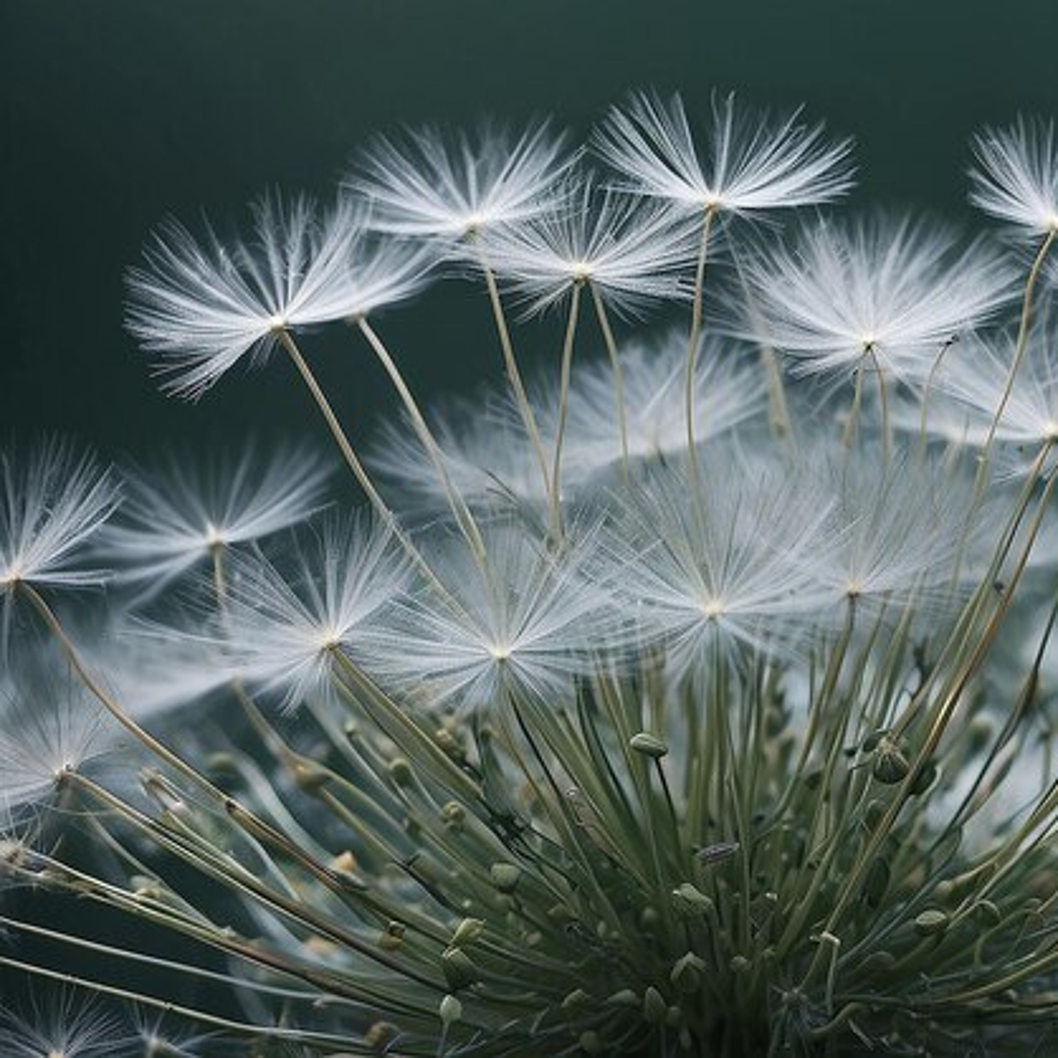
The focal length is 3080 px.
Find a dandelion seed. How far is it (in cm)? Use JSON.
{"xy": [259, 287], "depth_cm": 10.0}
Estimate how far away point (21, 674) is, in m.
0.102
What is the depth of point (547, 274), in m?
0.099
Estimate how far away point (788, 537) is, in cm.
9.2
